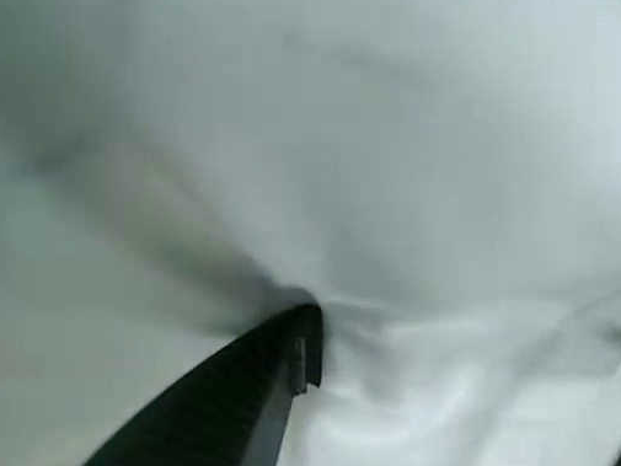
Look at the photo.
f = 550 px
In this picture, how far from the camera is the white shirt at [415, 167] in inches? 3.8
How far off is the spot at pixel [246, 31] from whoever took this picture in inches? 3.4
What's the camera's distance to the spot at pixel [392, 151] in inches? 3.7
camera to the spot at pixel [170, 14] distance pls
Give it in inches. 3.4
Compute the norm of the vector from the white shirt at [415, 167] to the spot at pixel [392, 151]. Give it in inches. 0.2
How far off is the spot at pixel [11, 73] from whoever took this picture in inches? 3.8
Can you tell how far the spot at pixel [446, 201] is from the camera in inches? 3.9
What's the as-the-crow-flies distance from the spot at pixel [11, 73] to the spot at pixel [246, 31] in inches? 1.6
